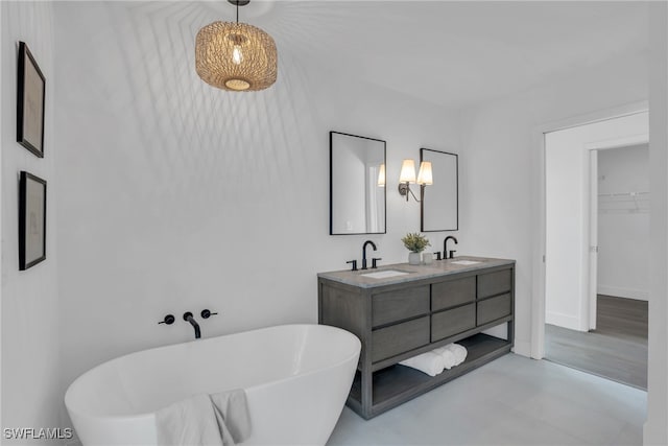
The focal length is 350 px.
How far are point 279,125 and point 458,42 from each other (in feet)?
4.69

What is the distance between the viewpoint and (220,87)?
5.72ft

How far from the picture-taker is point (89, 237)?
1974mm

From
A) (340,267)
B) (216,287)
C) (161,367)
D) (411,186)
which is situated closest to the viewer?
(161,367)

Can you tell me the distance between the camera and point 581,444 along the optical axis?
6.75 ft

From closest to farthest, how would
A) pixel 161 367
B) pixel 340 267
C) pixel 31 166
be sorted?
pixel 31 166
pixel 161 367
pixel 340 267

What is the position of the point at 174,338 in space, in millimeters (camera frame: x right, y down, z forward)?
(-1011, 736, 2234)

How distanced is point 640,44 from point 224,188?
3.19 metres

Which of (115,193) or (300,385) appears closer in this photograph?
(300,385)

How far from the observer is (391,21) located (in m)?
2.27

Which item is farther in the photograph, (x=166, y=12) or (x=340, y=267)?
(x=340, y=267)

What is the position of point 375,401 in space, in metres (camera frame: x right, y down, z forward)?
(0.28, 1.23, 2.43)

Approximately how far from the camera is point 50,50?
180 centimetres

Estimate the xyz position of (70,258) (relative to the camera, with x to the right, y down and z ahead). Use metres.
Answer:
(-1.44, 0.19, 1.93)

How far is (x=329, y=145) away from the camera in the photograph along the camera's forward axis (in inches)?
114

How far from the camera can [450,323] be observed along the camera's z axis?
2932mm

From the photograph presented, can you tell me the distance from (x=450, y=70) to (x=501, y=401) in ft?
8.62

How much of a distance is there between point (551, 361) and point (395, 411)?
1.75m

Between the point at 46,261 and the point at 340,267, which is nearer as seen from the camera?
the point at 46,261

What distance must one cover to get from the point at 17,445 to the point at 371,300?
1.78 meters

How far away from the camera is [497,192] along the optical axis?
12.0 feet

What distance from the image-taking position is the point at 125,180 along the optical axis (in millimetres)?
2068

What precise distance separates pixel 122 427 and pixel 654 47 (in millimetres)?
1773
